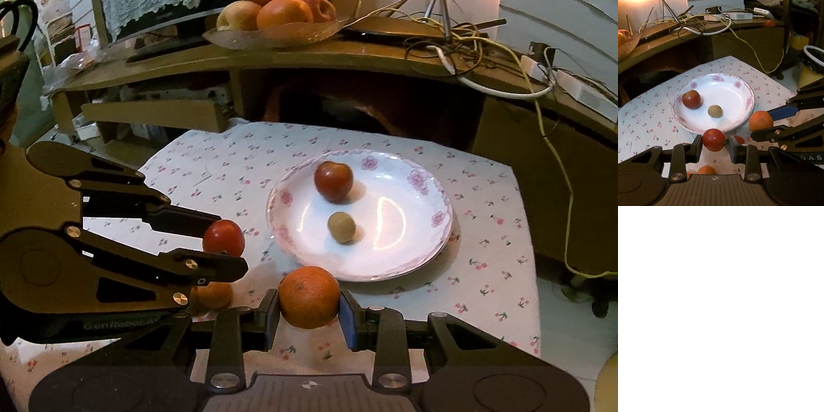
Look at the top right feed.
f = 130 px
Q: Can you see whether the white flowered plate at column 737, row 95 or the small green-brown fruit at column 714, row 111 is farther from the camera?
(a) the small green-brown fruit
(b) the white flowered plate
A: (b)
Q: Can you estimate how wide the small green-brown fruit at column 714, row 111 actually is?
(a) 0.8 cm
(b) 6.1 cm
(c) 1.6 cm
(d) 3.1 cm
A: (d)
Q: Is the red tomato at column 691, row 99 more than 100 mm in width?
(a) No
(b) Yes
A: (a)
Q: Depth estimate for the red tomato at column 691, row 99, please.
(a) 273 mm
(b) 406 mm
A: (a)
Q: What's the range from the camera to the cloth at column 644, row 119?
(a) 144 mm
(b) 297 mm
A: (b)
